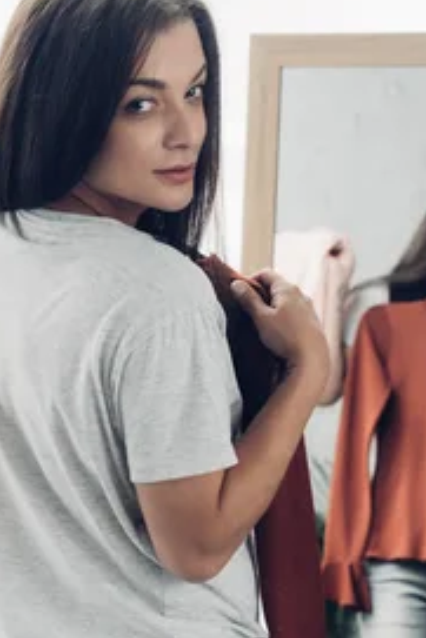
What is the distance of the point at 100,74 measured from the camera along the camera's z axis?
1.26 meters

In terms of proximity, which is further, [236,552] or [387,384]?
[387,384]

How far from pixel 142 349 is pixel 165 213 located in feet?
0.86

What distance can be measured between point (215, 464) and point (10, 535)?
21cm

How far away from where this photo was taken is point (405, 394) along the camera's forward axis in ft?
7.68

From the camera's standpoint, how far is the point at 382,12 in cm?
294

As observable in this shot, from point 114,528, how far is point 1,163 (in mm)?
321

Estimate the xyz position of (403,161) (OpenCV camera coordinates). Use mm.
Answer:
(295, -243, 2364)

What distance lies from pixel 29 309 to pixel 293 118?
1.23 metres

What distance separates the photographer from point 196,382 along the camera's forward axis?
1223 mm

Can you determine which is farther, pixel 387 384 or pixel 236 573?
pixel 387 384

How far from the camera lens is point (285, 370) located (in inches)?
57.0

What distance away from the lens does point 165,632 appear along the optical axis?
127 cm

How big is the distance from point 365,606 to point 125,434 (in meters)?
1.23

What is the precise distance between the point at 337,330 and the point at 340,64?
414 millimetres

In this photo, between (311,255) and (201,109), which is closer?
(201,109)

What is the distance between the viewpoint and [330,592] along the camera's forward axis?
2.37 metres

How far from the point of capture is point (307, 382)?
1.35m

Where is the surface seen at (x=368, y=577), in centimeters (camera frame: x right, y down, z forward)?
(24, 41, 236)

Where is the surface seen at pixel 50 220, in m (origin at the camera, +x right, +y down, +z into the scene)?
(-0.14, -0.08, 1.27)

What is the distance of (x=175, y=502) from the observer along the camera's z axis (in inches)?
48.0
